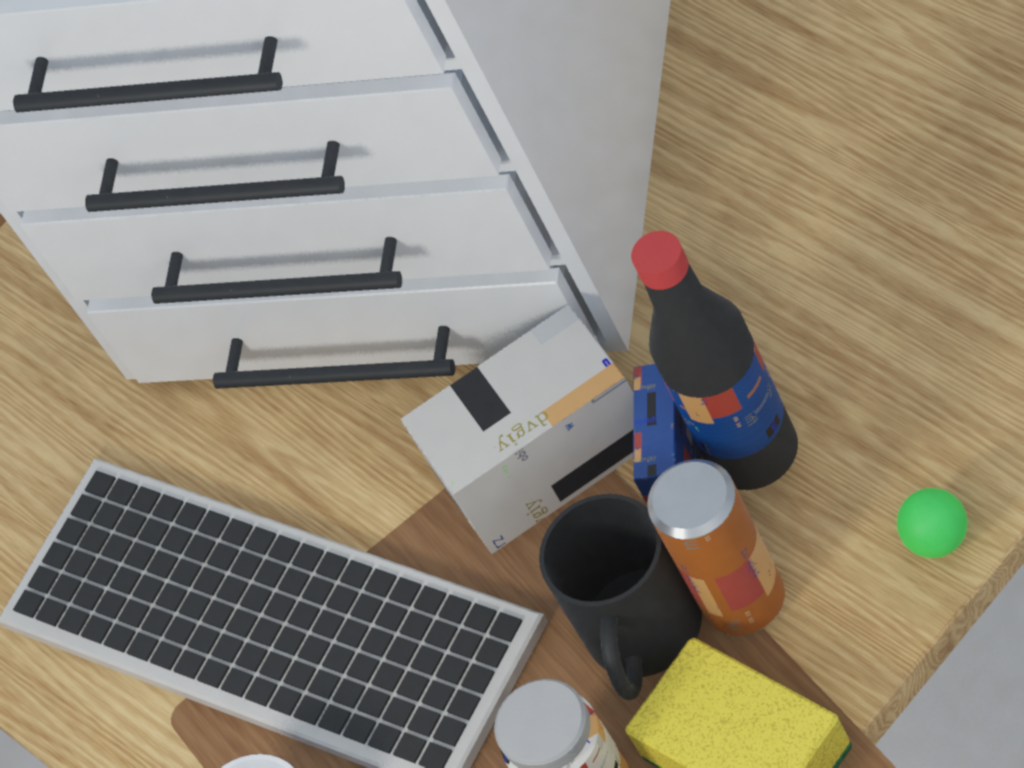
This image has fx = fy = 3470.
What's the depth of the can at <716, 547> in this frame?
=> 2.04 m
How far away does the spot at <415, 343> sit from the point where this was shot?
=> 2.27 m
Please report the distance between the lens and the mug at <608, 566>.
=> 2.16 m
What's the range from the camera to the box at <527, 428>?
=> 2.16 m
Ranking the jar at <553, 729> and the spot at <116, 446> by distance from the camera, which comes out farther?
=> the spot at <116, 446>
